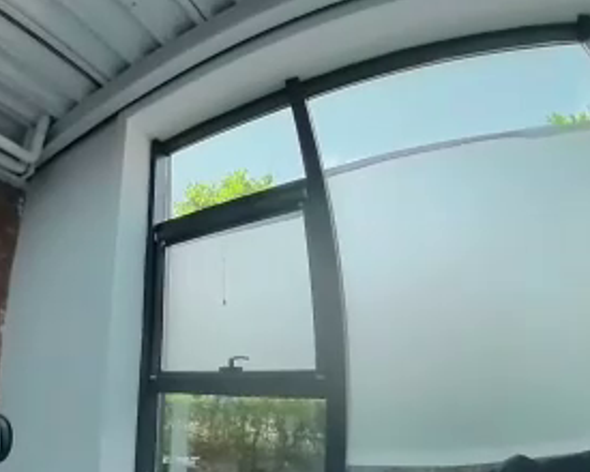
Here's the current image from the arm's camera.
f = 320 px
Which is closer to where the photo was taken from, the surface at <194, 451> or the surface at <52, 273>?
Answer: The surface at <194, 451>.
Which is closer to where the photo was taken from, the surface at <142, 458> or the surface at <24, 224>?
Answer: The surface at <142, 458>.
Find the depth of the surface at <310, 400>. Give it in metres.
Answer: 1.31 m.
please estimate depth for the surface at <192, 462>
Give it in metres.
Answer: 1.28 m.
